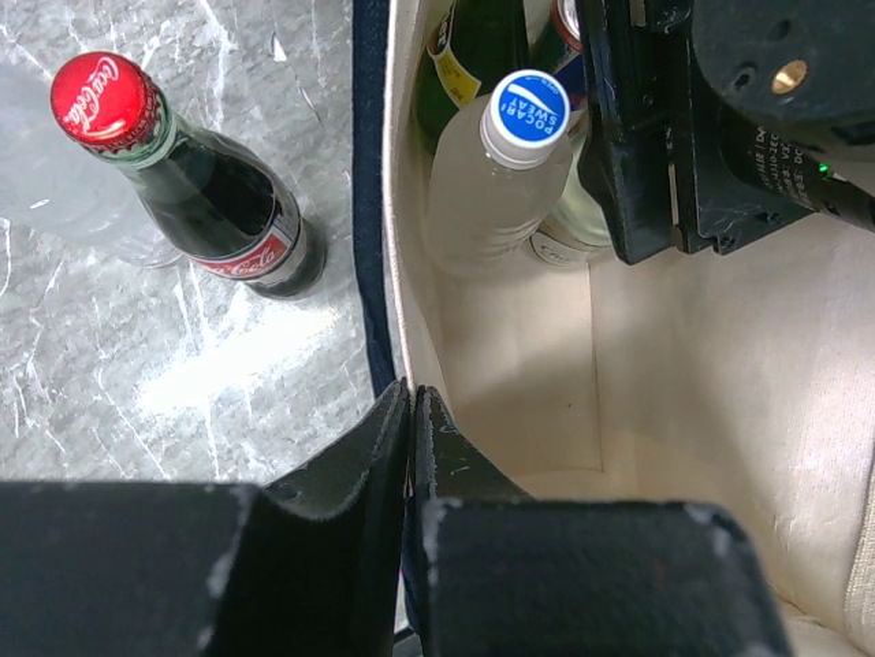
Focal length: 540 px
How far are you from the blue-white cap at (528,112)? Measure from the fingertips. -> 11.2 cm
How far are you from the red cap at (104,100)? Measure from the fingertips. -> 11.8 cm
